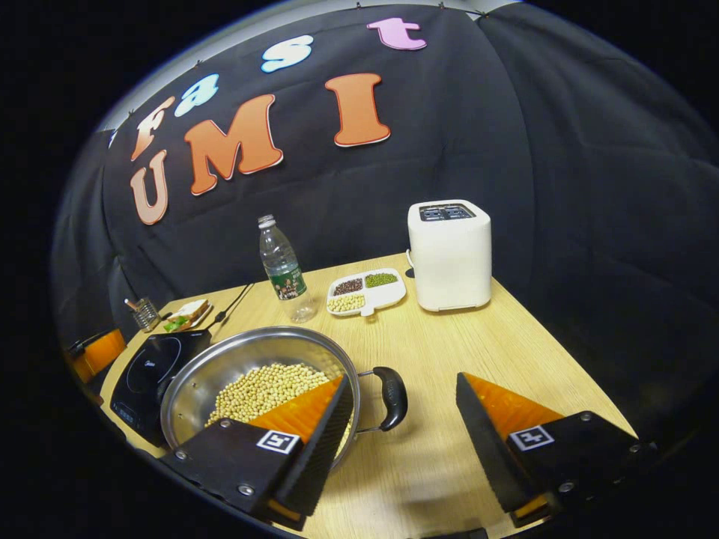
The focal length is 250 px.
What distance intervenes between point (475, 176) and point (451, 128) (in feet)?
0.613

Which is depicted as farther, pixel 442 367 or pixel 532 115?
pixel 532 115

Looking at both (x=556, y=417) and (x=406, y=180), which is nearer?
(x=556, y=417)

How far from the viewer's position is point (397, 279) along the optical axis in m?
0.483

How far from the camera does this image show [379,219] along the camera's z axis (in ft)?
2.284

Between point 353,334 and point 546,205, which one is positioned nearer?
point 353,334

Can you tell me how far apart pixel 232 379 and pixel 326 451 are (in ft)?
0.961

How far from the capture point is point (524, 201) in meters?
0.611

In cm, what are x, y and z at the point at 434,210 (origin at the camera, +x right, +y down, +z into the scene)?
(12.9, -12.0, 39.9)

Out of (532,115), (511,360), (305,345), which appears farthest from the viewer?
(532,115)

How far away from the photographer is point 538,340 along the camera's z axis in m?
0.241

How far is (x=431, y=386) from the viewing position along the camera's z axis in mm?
239

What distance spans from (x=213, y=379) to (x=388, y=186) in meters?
0.664

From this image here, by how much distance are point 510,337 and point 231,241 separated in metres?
0.801

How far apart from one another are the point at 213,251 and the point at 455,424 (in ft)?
2.787

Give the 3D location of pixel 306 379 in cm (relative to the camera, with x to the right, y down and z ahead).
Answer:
(-7.5, 16.2, 28.1)

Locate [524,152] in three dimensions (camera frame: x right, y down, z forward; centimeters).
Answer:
(50.3, -43.9, 54.3)

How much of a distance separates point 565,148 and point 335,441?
0.818 meters

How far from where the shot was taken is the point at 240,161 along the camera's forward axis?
606 mm

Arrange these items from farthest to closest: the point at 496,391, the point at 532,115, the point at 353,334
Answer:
the point at 532,115 > the point at 353,334 > the point at 496,391

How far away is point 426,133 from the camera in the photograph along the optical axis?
0.577 meters

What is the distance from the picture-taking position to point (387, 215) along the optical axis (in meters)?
0.689

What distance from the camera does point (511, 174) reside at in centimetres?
58.6
